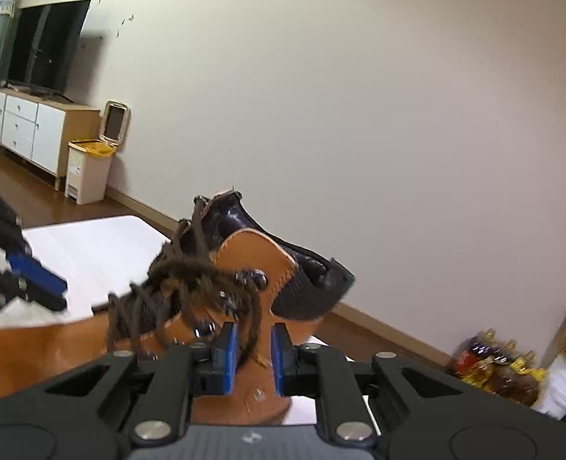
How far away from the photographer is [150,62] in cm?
188.3

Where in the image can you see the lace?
(250, 340)

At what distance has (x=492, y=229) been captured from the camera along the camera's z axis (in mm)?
1395

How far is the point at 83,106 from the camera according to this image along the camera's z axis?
2108 mm

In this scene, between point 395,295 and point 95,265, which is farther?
point 395,295

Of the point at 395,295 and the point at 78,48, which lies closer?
the point at 395,295

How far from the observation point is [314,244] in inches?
68.87

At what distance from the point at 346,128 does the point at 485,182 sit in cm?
70.8

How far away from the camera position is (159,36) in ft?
5.982

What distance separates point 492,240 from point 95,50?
111.06 inches

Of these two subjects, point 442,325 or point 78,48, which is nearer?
point 442,325

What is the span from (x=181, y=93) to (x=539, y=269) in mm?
2179

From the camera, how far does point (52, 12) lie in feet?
6.135

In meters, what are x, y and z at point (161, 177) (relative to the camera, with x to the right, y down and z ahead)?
(-0.753, -0.334, 2.027)

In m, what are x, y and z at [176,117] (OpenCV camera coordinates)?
(-0.622, -0.686, 1.900)

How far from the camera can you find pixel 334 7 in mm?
1440

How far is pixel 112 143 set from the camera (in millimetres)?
2131

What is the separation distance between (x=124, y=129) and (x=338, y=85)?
1.453 metres
